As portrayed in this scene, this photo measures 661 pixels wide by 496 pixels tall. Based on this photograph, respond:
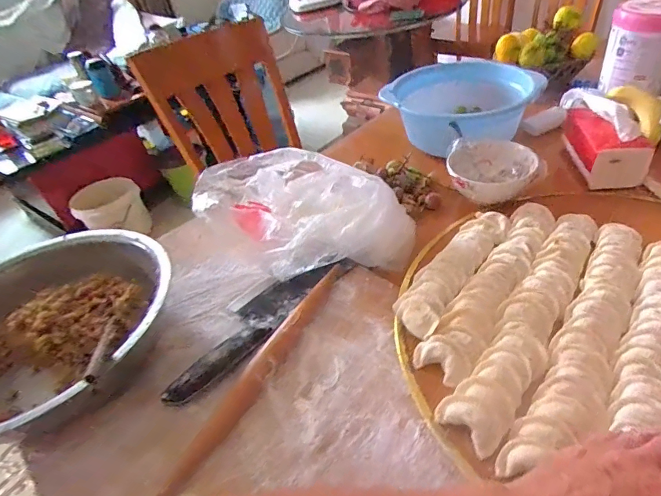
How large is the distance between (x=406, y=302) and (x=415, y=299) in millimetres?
12

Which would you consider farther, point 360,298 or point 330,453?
point 360,298

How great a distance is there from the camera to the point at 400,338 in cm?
46.2

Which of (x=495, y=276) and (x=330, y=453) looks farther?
(x=495, y=276)

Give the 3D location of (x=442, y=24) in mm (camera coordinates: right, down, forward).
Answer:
(671, -1328, 2461)

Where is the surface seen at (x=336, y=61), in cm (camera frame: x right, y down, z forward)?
(4.0, -89.9, 206.6)

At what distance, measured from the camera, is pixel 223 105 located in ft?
4.626

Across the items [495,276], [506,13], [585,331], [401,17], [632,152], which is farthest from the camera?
[506,13]

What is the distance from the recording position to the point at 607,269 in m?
0.471

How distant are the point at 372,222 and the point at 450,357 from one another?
0.201m

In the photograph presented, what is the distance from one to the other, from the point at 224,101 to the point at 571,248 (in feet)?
3.895

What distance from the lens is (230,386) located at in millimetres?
453

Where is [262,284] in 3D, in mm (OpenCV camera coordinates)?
(-83, 47, 550)

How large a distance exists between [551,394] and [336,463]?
0.204m

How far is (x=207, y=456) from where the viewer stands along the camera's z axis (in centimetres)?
41.6

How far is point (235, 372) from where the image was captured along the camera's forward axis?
1.515 feet

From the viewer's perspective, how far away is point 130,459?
43.5cm

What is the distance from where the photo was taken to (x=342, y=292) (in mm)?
535

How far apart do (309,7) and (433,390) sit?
87.96 inches

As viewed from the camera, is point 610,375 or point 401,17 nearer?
point 610,375

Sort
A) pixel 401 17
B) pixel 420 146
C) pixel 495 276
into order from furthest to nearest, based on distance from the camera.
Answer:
pixel 401 17
pixel 420 146
pixel 495 276

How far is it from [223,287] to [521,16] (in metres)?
2.544

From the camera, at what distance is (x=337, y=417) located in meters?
0.415
